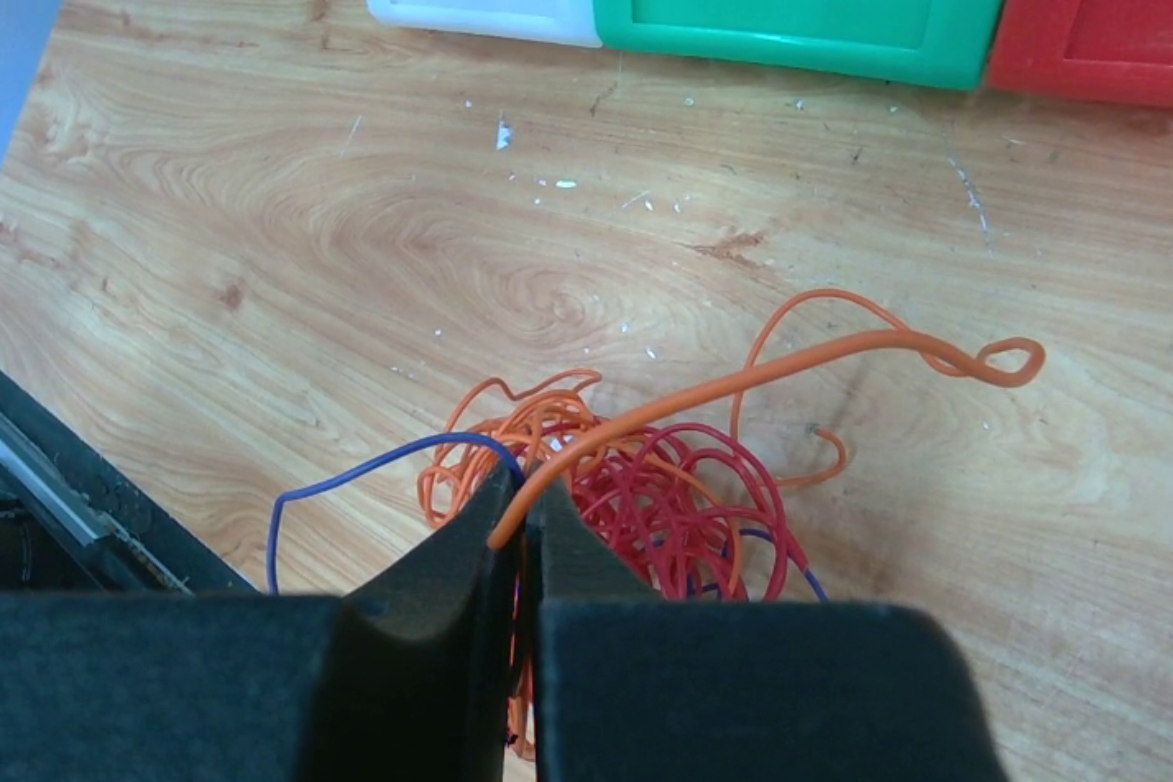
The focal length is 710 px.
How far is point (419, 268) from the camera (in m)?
0.30
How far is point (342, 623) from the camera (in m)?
0.04
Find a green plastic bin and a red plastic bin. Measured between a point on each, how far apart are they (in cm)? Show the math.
Green plastic bin: pixel (884, 40), depth ≈ 18.8 cm
Red plastic bin: pixel (1165, 53), depth ≈ 15.6 cm
Difference across the image ≈ 5.1 cm
Depth difference = 18.8 - 15.6 = 3.2 cm
Straight-line distance = sqrt(difference across the image^2 + depth difference^2) = sqrt(5.1^2 + 3.2^2) = 6.0 cm
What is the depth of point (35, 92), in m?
0.54
